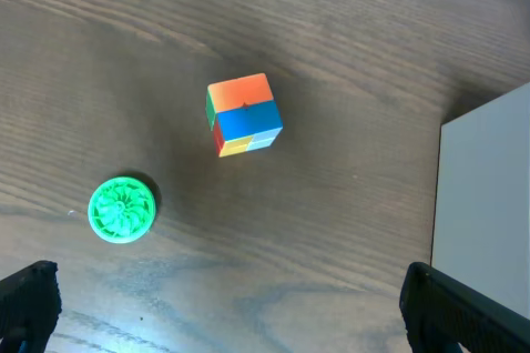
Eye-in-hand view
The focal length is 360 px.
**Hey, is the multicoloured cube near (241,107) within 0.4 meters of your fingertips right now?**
yes

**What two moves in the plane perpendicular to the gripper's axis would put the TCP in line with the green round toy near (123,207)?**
left by 0.079 meters / down by 0.088 meters

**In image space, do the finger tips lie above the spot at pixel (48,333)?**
yes

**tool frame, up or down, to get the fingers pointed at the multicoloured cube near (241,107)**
down

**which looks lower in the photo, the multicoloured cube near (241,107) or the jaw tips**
the jaw tips

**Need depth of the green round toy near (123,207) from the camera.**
0.281 meters

